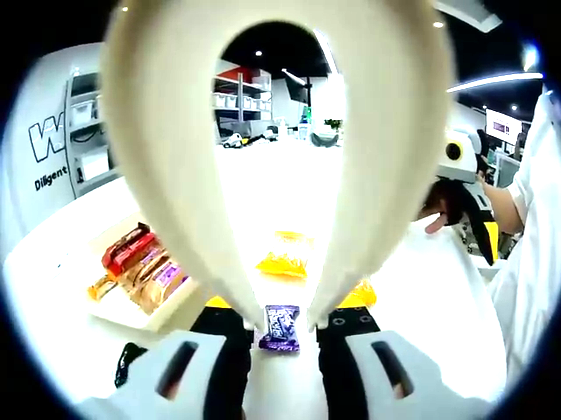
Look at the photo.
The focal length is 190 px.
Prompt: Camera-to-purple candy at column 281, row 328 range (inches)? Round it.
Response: 4 in

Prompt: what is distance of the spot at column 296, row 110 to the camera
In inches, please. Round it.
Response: 152 in

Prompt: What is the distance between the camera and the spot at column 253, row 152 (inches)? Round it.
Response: 33 in

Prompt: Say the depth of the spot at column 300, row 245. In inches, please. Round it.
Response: 7 in

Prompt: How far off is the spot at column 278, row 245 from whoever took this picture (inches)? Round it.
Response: 7 in

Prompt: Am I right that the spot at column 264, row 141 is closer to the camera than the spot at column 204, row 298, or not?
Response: no

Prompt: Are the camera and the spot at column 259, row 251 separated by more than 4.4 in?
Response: yes

